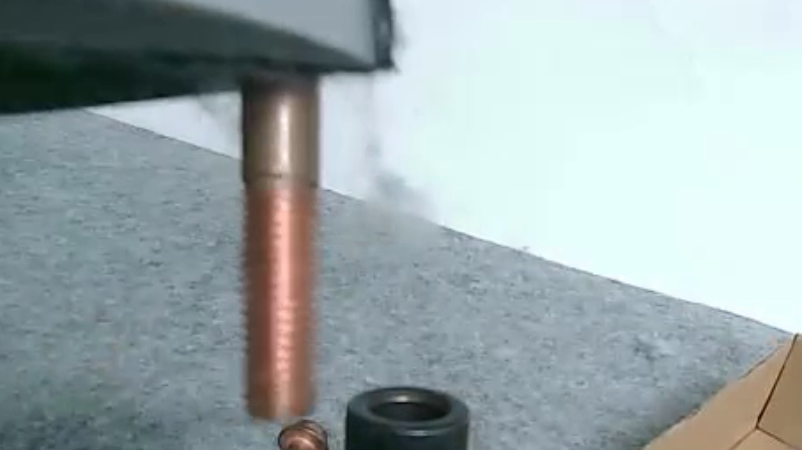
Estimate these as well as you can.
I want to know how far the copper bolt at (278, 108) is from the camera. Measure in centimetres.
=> 9.2 centimetres.
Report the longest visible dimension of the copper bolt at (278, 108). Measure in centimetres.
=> 3.9 centimetres.
